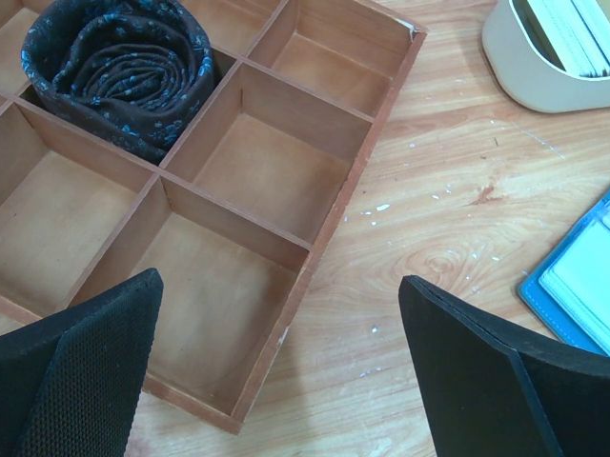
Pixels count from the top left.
- What's the z-distance of point (x=103, y=382) from the camera? Give it in m.
= 0.100
- is point (x=491, y=360) further away than 0.05 metres from cam
= yes
- From where this photo was taken, how far away is point (x=49, y=318)? Give it in m.
= 0.094
- By how much does the camera's distance to point (x=571, y=180) exceed its distance to point (x=225, y=407)? Give it in m.
= 0.094
- what depth is point (x=246, y=132) at
Give it in m.
= 0.265
